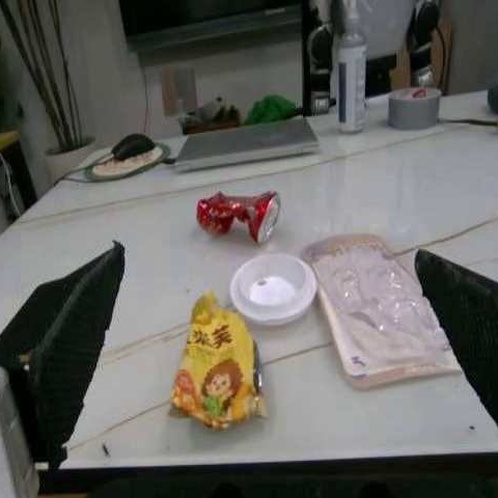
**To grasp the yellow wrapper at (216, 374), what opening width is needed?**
2.6 inches

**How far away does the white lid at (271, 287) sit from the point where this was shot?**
15.4 inches

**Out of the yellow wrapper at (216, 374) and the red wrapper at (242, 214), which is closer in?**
the yellow wrapper

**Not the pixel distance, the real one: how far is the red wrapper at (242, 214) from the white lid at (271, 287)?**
4.1 inches

